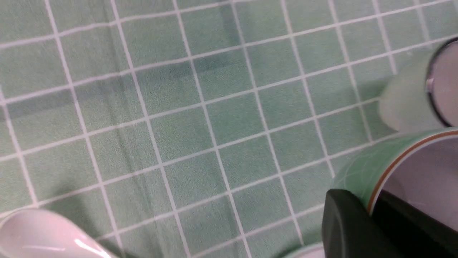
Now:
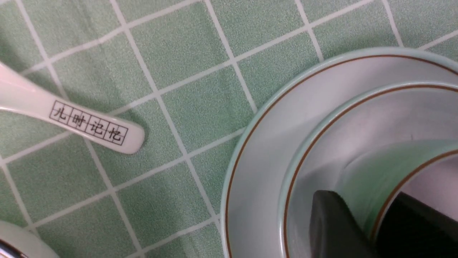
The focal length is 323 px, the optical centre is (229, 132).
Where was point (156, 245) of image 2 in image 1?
out of view
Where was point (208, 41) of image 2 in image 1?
[237, 237]
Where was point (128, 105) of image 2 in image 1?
out of view
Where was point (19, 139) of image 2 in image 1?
out of view
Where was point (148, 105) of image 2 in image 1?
out of view
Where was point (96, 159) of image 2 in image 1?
out of view
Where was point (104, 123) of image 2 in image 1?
out of view
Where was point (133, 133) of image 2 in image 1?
out of view
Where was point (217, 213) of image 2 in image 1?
out of view
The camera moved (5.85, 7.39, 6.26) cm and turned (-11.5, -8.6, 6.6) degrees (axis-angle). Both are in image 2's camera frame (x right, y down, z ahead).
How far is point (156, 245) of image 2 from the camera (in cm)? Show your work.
Same point in image 1: out of view, so can't triangulate
Depth ≈ 18.1 cm
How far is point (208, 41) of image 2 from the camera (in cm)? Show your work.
Same point in image 1: (237, 237)
Lens distortion: small
With the camera's turn undone = (237, 237) rotated by (11.5, 8.6, -6.6) degrees = (293, 166)
Parallax in y = 166 - 41 = 125 px
Pixels from centre = 166 - 132 = 34 px
Depth = (focal length · move down - pixels from centre · move ahead) / parallax = (323 · 7.39 - 34 · 6.26) / 125 = (2386.97 - 212.84) / 125 = 2174.13 / 125 = 17.4 cm
